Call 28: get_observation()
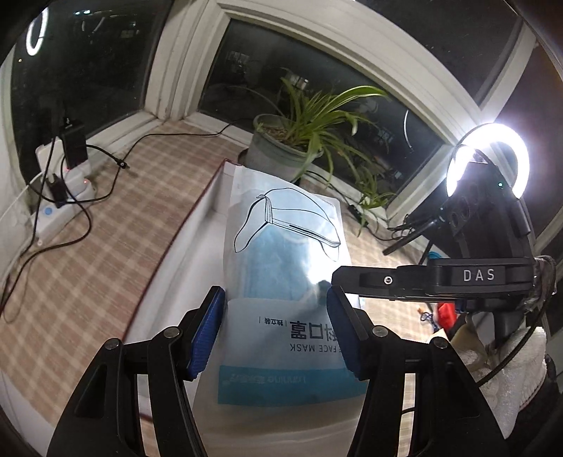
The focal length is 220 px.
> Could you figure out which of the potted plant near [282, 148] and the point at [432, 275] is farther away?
The potted plant near [282, 148]
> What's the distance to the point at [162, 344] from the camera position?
About 65 mm
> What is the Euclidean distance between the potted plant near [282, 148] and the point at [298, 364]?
About 346 mm
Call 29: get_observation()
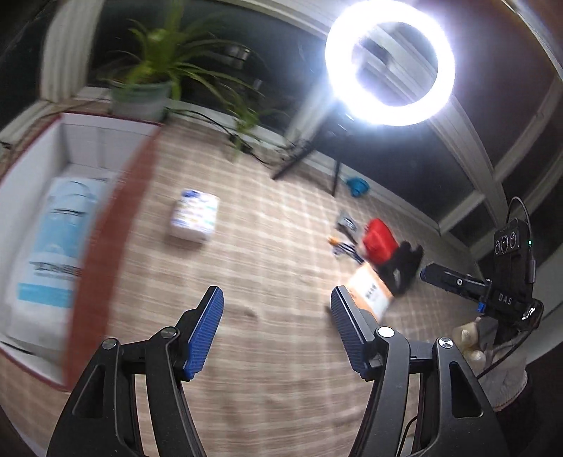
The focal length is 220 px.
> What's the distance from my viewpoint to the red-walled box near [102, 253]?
About 141 mm
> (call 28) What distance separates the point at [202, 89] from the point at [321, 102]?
About 333 mm
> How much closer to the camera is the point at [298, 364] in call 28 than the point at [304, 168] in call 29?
449 mm
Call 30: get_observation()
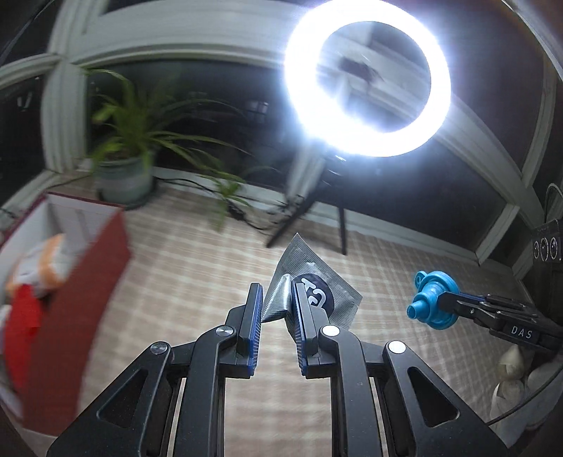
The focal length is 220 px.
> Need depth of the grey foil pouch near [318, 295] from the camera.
About 143 mm
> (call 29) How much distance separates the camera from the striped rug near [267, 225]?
About 366 mm
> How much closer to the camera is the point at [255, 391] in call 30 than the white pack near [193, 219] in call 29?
63 mm
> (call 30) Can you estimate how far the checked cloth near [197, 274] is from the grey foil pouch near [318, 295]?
About 231 mm
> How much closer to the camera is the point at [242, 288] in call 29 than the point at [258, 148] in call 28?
116 mm
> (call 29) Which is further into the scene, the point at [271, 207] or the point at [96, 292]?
The point at [271, 207]
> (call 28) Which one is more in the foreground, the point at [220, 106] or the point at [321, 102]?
The point at [321, 102]
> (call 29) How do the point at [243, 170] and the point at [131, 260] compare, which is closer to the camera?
The point at [131, 260]
